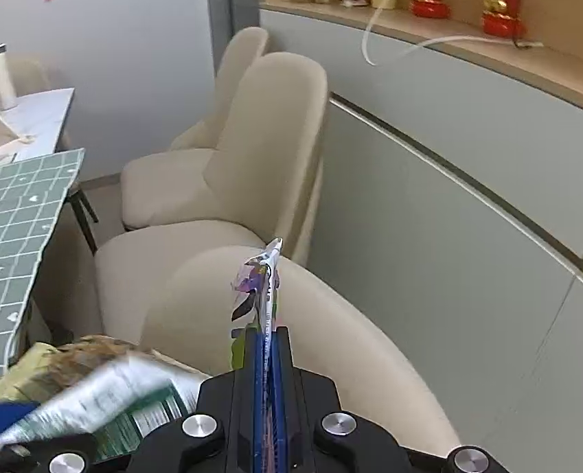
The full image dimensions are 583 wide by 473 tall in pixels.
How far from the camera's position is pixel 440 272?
2.507 feet

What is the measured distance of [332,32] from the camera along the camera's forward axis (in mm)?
910

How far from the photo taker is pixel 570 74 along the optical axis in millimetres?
476

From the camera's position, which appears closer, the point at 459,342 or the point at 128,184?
the point at 459,342

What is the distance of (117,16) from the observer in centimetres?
184.3

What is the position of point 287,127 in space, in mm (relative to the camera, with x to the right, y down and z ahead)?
(-7, -216, 822)

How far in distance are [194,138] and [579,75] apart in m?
1.330

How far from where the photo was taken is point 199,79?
7.230 ft

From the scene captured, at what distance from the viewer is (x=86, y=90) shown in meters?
1.987

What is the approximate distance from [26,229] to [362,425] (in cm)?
60.5

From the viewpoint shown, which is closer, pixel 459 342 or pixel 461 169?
pixel 461 169

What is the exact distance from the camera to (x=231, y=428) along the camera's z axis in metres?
0.080

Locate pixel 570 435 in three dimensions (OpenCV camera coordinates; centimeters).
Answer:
(43.0, 29.8, 48.7)

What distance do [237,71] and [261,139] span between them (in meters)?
0.480

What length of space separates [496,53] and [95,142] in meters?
2.152

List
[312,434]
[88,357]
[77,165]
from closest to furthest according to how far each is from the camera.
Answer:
[312,434], [88,357], [77,165]

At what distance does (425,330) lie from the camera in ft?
2.797

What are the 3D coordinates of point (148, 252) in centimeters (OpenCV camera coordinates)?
(-36.8, 4.1, 105.0)

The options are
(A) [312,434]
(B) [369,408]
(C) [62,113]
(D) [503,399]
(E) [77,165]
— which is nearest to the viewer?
(A) [312,434]

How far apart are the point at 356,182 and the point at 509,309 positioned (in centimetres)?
50.5

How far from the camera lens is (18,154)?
0.776 m

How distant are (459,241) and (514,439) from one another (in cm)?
37.3

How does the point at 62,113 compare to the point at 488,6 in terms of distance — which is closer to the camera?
the point at 488,6
